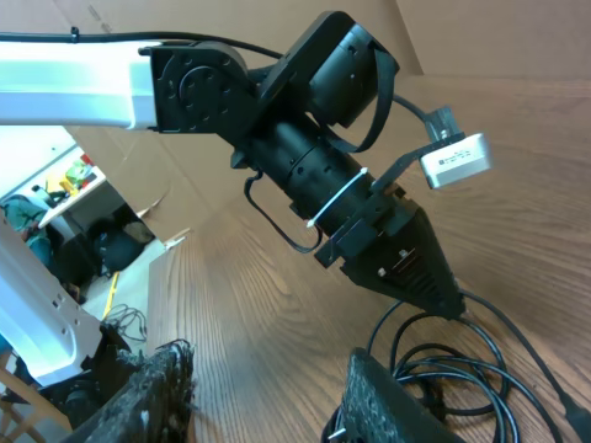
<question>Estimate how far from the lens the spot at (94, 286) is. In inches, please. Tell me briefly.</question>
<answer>The range from the camera to the spot at (94, 286) is 137.1 inches.</answer>
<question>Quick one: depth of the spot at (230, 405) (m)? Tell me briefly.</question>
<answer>The range from the camera to the spot at (230, 405) is 0.467 meters.</answer>
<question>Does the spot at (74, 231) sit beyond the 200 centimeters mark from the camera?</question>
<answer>yes</answer>
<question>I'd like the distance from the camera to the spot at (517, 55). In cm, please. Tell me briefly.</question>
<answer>The spot at (517, 55) appears at a camera distance of 69.2 centimeters.</answer>
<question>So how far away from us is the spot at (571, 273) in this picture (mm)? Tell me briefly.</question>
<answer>The distance between the lens and the spot at (571, 273) is 381 millimeters.</answer>
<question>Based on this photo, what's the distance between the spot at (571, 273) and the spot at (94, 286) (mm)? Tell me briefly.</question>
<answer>The spot at (94, 286) lies at a distance from the spot at (571, 273) of about 3759 millimeters.</answer>
